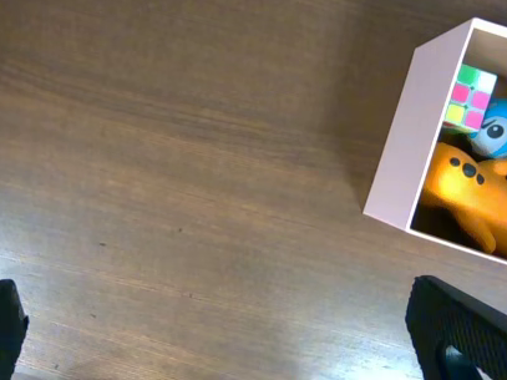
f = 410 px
(1) Which way is the coloured cube, left or right of the gripper jaws? Answer in JSON.
Solution: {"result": "right"}
(2) How much more must the gripper move forward for its fingers to be level with the orange toy? In centimeters, please. Answer in JSON.
Solution: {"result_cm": 23.4}
(3) The orange toy, left or right of the fingertips, and how much? In centimeters, please. Answer in JSON. Use signs: + is right.
Solution: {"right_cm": 25.5}
(4) From the fingertips, how far forward (along the gripper axis) is the coloured cube? In centimeters, please. Answer in JSON.
Solution: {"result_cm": 29.7}
